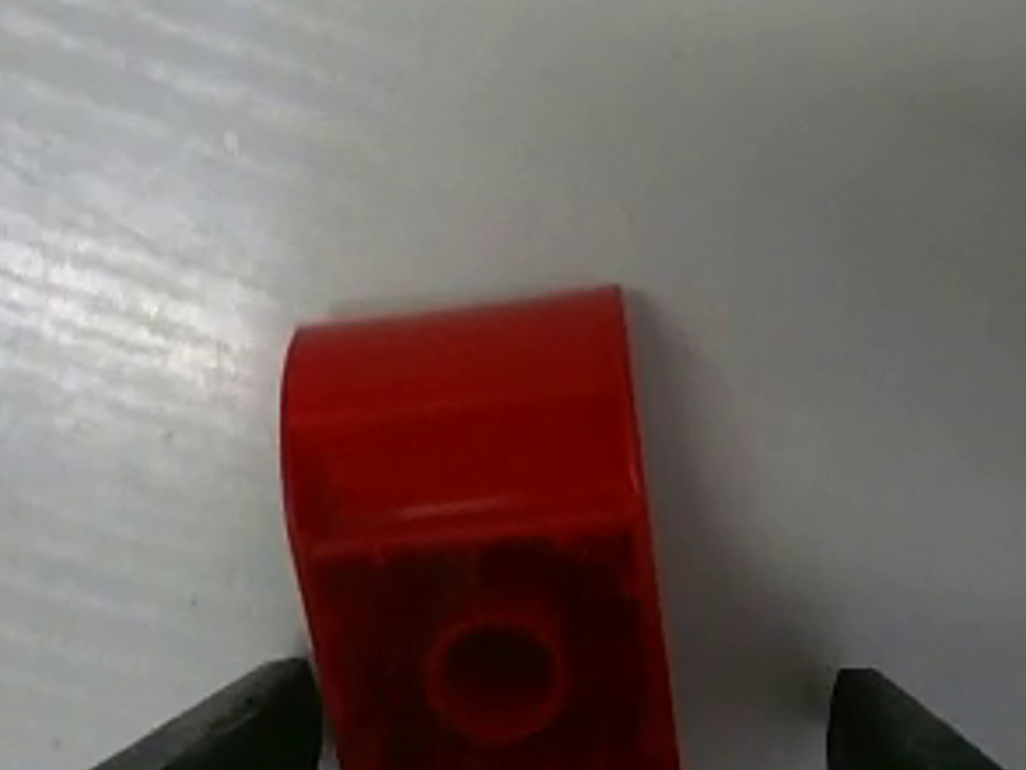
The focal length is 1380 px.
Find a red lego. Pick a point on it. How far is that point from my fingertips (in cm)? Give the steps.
Where the fingertips would meet: at (567, 699), depth ≈ 14.9 cm
Red lego: at (488, 593), depth ≈ 12.4 cm
Forward = object depth - fingertip depth = 12.4 - 14.9 = -2.5 cm
Right of the fingertips ≈ -0.6 cm
Down from the fingertips ≈ -1.3 cm
Total distance = √(forward² + right² + down²) = √((-2.5)² + (-0.6)² + (-1.3)²) = 2.9 cm
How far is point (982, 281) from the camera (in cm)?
13.4
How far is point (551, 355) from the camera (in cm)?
12.2
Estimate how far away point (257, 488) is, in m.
0.140
